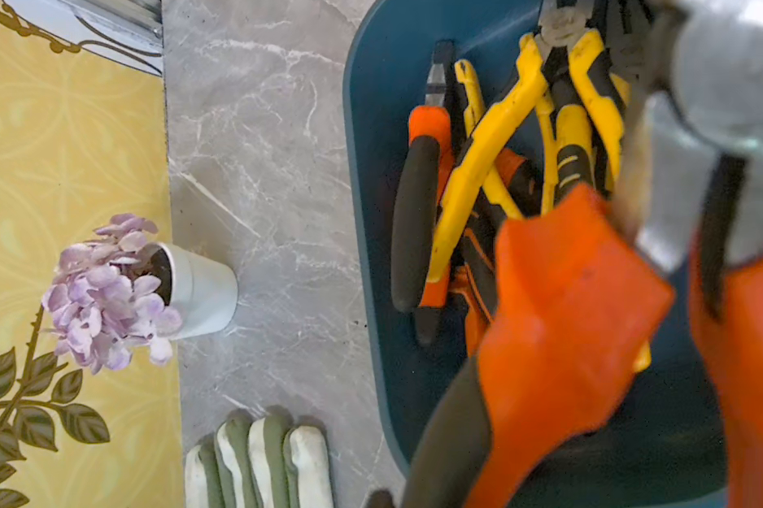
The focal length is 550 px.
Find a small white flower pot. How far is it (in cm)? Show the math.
Position in the image: (202, 299)
Edges: (196, 254), (208, 334)
Size in the image = √((208 − 196)² + (334 − 254)²) = 81 px
True size ≈ 5.7 cm
Distance from the camera = focal length × true size ÷ size in the image = 550 × 5.7 ÷ 81 = 38.7 cm
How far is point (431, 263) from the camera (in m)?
0.248
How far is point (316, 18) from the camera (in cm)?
42.6
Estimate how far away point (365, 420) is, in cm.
33.4
